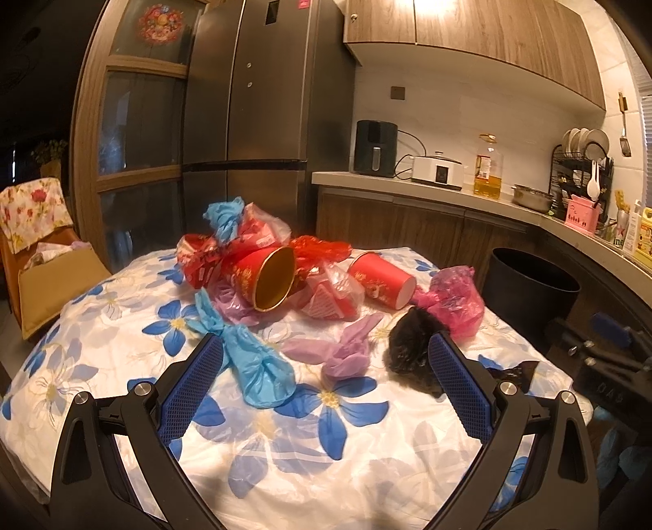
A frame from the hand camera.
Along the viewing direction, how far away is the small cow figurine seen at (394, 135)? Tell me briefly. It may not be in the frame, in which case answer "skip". skip
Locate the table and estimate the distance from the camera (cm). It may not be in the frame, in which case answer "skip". (285, 469), 13.7 centimetres
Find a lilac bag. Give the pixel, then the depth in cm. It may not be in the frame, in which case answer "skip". (346, 351), 21.5 centimetres
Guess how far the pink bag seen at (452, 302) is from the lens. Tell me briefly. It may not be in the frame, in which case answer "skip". The distance from the camera to the pink bag seen at (452, 302) is 29.7 centimetres.
